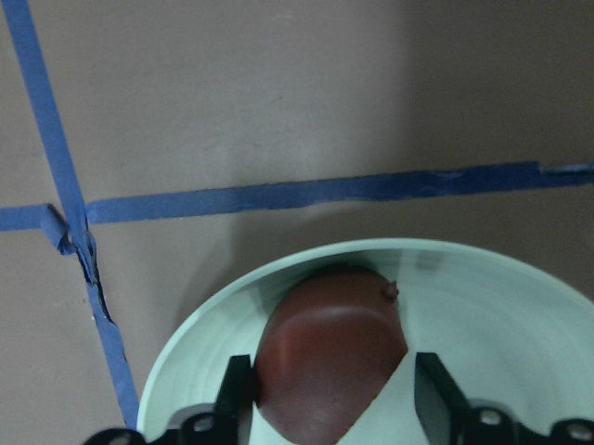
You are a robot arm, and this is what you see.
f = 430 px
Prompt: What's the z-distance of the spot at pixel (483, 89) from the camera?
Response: 144 mm.

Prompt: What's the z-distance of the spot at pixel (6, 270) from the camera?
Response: 184 mm.

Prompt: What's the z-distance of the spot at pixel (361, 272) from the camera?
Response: 153 mm.

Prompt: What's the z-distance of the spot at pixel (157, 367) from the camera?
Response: 162 mm.

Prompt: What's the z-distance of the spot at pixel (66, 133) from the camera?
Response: 163 mm.

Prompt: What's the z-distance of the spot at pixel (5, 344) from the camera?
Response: 197 mm.

